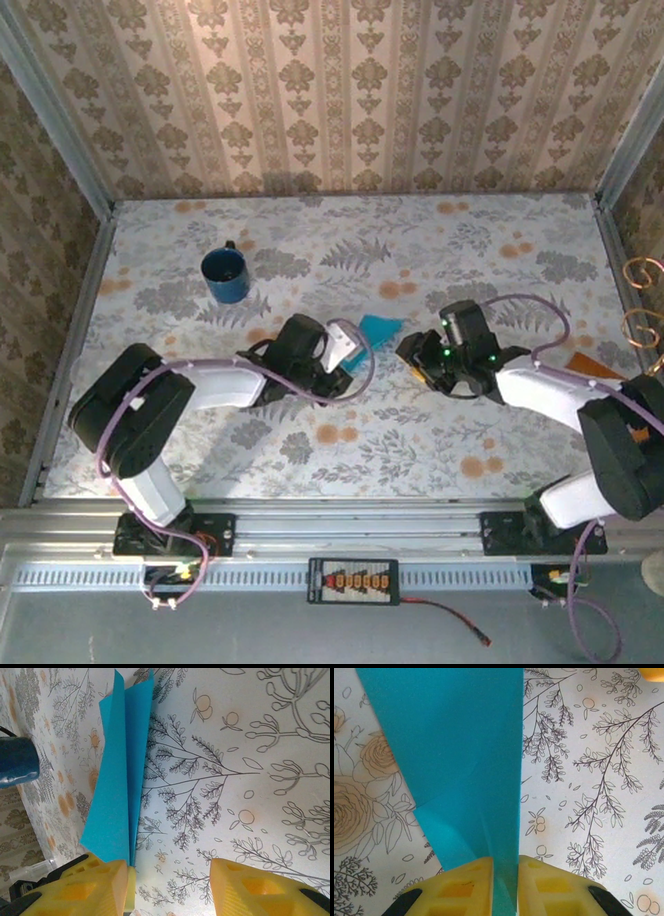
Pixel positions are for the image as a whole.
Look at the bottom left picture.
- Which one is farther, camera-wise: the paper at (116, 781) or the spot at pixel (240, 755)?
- the paper at (116, 781)
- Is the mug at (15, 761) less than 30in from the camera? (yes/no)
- yes
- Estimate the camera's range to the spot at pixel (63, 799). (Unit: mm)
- about 331mm
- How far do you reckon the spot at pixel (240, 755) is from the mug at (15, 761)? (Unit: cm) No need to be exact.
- about 38cm
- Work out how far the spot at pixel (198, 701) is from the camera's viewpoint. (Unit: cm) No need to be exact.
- about 12cm
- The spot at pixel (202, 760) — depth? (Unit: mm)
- about 126mm
